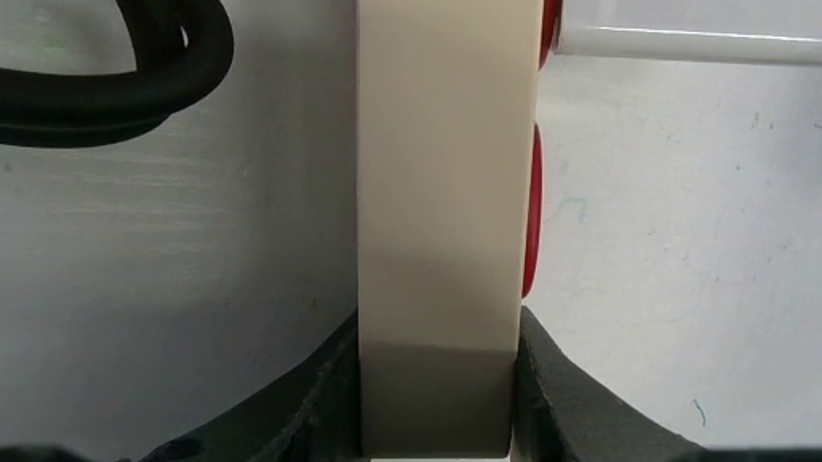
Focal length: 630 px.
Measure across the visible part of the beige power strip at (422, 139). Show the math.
True span ≈ 2.7 cm
Endpoints: (359, 139), (531, 139)
Span in pixels = 531 - 359 = 172 px
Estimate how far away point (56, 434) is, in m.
0.11
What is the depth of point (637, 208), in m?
0.21
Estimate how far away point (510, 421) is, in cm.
11.7
